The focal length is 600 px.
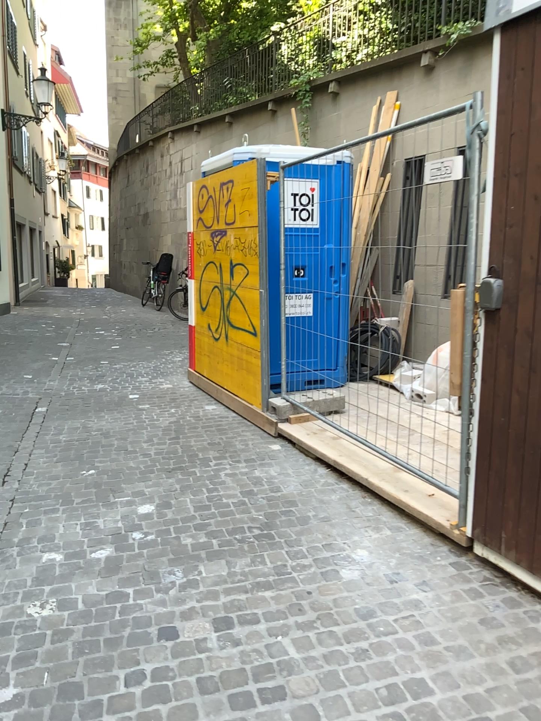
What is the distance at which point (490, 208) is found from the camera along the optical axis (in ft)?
8.12

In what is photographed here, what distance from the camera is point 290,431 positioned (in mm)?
4449

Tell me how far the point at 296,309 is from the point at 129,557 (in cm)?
252

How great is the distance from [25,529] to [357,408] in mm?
2692

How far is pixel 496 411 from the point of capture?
2570mm

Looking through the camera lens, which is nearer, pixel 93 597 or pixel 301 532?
pixel 93 597

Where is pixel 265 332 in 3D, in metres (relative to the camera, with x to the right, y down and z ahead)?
(-0.05, -0.21, 4.78)

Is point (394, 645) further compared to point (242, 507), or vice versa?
point (242, 507)

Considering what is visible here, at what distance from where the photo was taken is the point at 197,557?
9.45 ft

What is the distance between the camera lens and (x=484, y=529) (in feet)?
8.89

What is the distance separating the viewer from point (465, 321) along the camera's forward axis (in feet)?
8.86

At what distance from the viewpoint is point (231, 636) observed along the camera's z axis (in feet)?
7.52

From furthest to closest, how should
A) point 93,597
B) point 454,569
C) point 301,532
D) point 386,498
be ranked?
1. point 386,498
2. point 301,532
3. point 454,569
4. point 93,597

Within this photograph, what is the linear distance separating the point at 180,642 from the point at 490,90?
2.51 meters

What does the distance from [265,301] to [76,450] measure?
1.81 meters

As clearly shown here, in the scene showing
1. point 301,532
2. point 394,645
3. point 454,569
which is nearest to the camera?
point 394,645

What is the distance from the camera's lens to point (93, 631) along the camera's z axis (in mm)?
2334

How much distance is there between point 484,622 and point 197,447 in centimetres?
251

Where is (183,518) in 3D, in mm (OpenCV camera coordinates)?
(-487, 880, 3301)

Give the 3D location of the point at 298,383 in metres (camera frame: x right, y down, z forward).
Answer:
(0.22, 0.20, 4.93)

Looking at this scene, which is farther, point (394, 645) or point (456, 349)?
point (456, 349)

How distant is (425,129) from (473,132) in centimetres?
39

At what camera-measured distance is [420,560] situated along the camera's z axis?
2.83 metres
